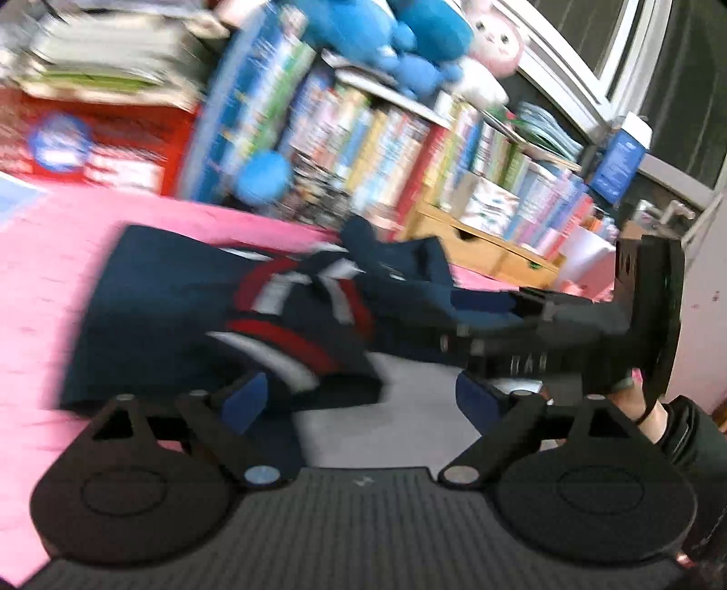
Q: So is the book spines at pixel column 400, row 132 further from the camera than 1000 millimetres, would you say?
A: no
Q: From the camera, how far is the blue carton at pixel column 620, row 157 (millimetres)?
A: 629 millimetres
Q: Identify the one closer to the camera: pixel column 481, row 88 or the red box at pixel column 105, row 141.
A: the red box at pixel column 105, row 141
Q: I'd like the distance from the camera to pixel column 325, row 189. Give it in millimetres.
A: 492 millimetres
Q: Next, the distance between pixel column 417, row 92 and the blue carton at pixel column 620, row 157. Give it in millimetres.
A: 601 millimetres
